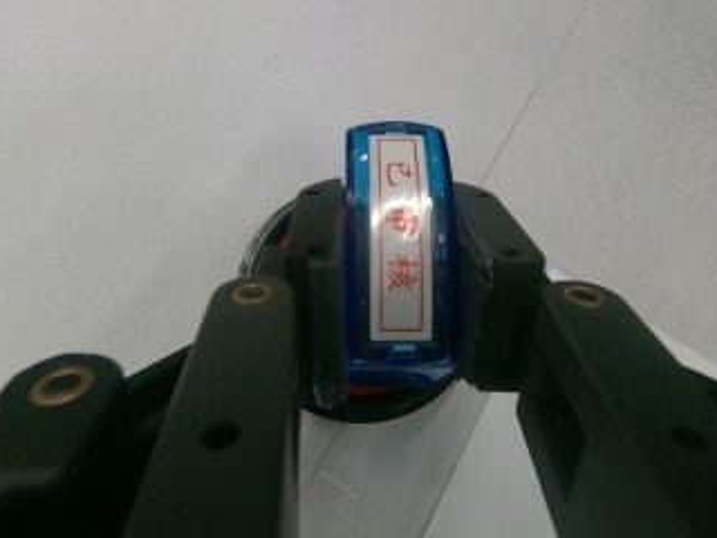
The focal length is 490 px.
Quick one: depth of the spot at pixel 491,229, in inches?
roughly 3.7in
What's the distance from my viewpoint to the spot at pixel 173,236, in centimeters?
roughly 14.8cm
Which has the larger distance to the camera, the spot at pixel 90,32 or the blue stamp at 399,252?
the spot at pixel 90,32
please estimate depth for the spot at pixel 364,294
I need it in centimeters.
roughly 9.9cm
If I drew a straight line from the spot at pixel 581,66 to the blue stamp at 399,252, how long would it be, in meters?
roughly 0.143m
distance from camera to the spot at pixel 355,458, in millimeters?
roughly 134mm
